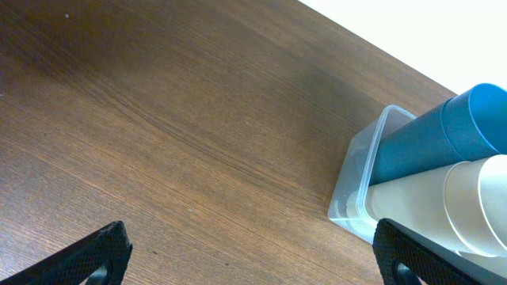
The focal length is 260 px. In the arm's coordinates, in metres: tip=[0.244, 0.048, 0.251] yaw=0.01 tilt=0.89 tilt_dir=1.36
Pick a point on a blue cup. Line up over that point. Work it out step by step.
Blue cup: pixel (456, 134)
Going straight down, the gripper lands at: (198, 246)
Error right in the picture ≈ 0.242 m
Error up in the picture ≈ 0.109 m
Picture right, in the arm's axes = (cos(yaw), sin(yaw)) = (cos(0.01), sin(0.01)) = (1.000, 0.010)
Picture up, in the arm's axes = (-sin(yaw), cos(yaw)) = (-0.010, 1.000)
Move = error right × picture right + error up × picture up = 0.242 × (1.000, 0.010) + 0.109 × (-0.010, 1.000) = (0.241, 0.111) m
New position = tip + move = (0.244, 0.048) + (0.241, 0.111) = (0.485, 0.159) m
Distance to move = √(0.241² + 0.111²) = 0.265 m
Lined up already (within 0.02 m)? 0.265 ≥ 0.02, so no
